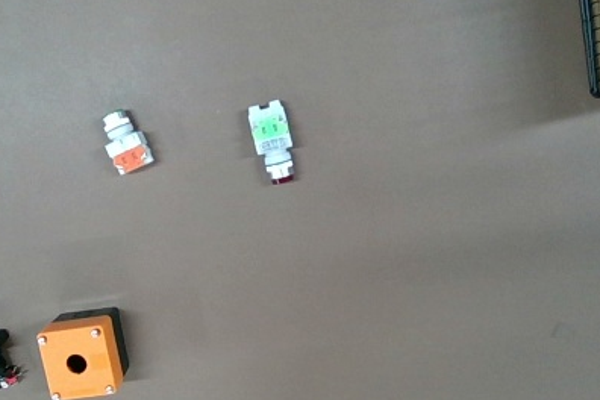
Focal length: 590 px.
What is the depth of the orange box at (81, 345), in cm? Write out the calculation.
Real size: about 9.0 cm
Endpoints: (76, 313), (91, 396)
Size in the image = sqrt((91 - 76)^2 + (396 - 313)^2) = 84 px
Depth = focal length * real size / size in the image = 590 * 9.0 / 84 = 63.2 cm
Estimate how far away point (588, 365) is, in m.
0.663
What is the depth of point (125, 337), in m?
0.676
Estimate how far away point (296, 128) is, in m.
0.624
